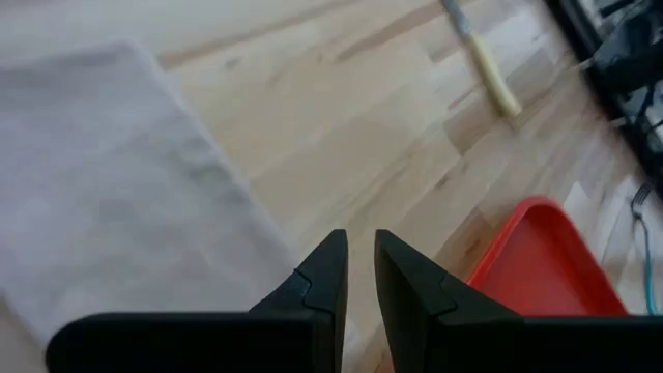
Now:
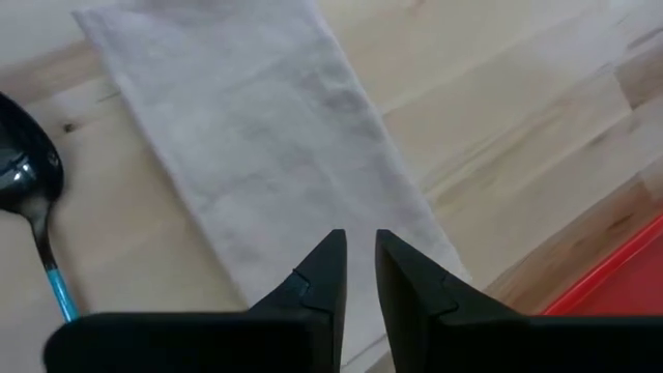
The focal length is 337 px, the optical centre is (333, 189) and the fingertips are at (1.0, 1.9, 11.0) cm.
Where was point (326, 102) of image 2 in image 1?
[188, 174]
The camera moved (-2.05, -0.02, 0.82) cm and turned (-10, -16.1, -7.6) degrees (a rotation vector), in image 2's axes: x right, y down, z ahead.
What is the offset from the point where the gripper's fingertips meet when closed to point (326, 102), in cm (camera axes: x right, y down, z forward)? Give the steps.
In image 1: (188, 174)
Lens distortion: small
Without the rotation = (188, 174) rotated by (10, 16.1, 7.6) degrees = (295, 105)
Parallax in x = 295 − 326 = -31 px
Pixels from centre = 295 − 333 = -38 px
Depth = (focal length × move right − pixels from centre × move ahead) ÷ parallax = (337 × (-2.05) − (-38) × 0.82) ÷ (-31) = (-690.85 − (-31.16)) ÷ (-31) = -659.69 ÷ (-31) = 21.3 cm
Right of the camera = (x − centre x) × depth ÷ focal length = (326 − 333) × 21.3 ÷ 337 = -0.4 cm
Down from the camera = (y − centre y) × depth ÷ focal length = (102 − 189) × 21.3 ÷ 337 = -5.5 cm
Offset = (right, down, depth) − fingertips = (-0.4, -5.5, 21.3) − (1.0, 1.9, 11.0) = (-1.4, -7.4, 10.3) cm
Between the fingers? no
